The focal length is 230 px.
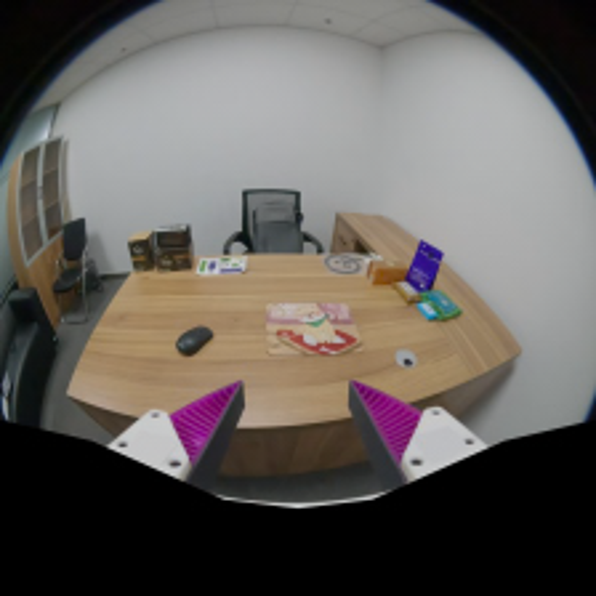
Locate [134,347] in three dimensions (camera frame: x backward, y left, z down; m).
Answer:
(-0.507, 0.448, 0.138)

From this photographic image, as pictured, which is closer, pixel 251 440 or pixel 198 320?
pixel 251 440

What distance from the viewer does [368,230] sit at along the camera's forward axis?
4.686ft

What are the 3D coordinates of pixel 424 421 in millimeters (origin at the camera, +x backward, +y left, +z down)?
(-88, -61, 60)

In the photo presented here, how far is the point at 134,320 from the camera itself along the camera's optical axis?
1.926ft

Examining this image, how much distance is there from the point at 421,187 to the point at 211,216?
1718 millimetres

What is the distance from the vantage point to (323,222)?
2.069 metres

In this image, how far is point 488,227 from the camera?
2.698 feet

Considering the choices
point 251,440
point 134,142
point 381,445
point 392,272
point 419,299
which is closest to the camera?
point 381,445

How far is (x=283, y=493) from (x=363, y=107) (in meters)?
2.747

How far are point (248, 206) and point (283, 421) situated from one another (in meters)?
1.445

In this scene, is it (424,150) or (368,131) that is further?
(368,131)

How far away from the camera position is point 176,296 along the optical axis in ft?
2.321

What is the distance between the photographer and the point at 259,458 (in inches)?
22.64

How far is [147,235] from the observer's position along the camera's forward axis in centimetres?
75.7

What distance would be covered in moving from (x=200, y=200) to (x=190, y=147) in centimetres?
51.1

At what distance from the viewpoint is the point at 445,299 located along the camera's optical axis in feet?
2.600

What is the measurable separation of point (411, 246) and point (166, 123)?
7.101ft

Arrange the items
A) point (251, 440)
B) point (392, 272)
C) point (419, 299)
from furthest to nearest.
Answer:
point (392, 272), point (419, 299), point (251, 440)

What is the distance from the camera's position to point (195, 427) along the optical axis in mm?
94

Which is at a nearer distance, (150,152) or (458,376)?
(458,376)

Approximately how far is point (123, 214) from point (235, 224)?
46.31 inches

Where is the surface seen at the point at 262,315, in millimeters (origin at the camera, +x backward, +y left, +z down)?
(-680, 107, 54)
